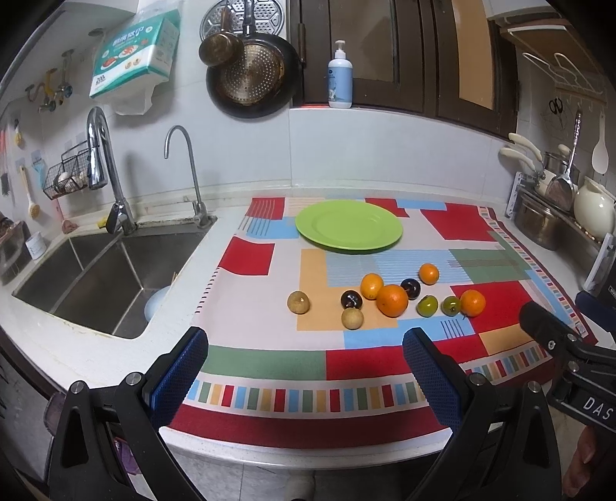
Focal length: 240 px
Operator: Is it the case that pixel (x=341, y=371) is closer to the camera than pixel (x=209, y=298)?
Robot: yes
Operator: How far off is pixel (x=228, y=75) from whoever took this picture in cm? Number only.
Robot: 38.6
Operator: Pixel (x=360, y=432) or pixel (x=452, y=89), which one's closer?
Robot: pixel (x=360, y=432)
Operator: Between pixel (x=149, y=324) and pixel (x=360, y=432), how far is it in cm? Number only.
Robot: 29.7
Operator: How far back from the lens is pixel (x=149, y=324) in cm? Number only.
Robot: 27.3
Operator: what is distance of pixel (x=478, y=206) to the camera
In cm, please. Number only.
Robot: 56.5
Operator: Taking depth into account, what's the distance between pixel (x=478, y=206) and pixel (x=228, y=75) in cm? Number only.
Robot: 76.4
